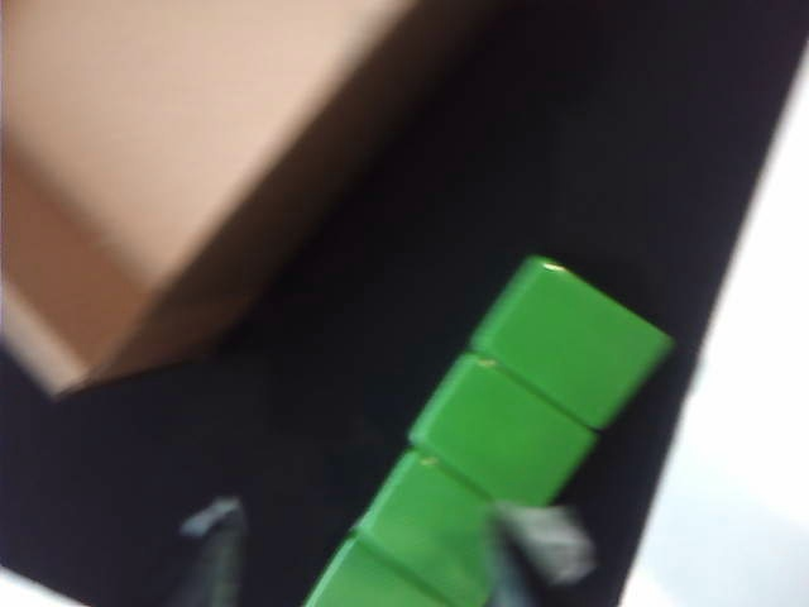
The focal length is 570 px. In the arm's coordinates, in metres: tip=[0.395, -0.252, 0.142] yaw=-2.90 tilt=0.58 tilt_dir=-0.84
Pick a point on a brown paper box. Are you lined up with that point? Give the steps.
Brown paper box: at (183, 135)
Spot straight below the gripper: (458, 436)
Error right in the picture ≈ -0.109 m
Error up in the picture ≈ 0.099 m
Picture right, in the arm's axes = (cos(yaw), sin(yaw)) = (cos(-2.90), sin(-2.90)) = (-0.971, -0.239)
Picture up, in the arm's axes = (-sin(yaw), cos(yaw)) = (0.239, -0.971)
Move = error right * picture right + error up * picture up = -0.109 * (-0.971, -0.239) + 0.099 * (0.239, -0.971) = (0.130, -0.070) m
Target = tip + move = (0.395, -0.252) + (0.130, -0.070) = (0.525, -0.322) m
Distance to move = sqrt(0.130^2 + (-0.070)^2) = 0.148 m
Lined up (within 0.02 m)? 0.148 >= 0.02, so no
